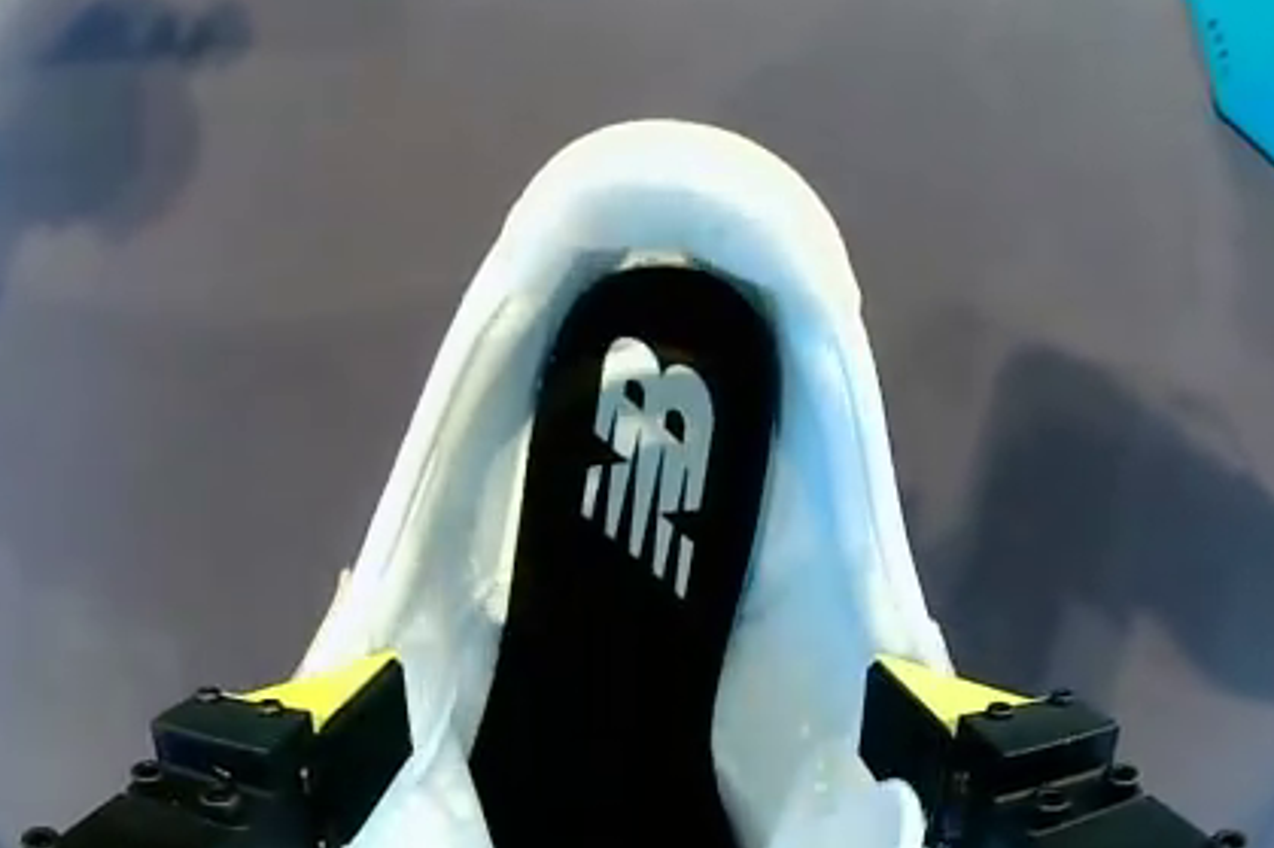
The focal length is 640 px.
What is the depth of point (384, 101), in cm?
20.1
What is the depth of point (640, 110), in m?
0.20
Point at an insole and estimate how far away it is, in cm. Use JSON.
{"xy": [661, 378], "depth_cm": 14.4}
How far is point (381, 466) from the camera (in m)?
0.19
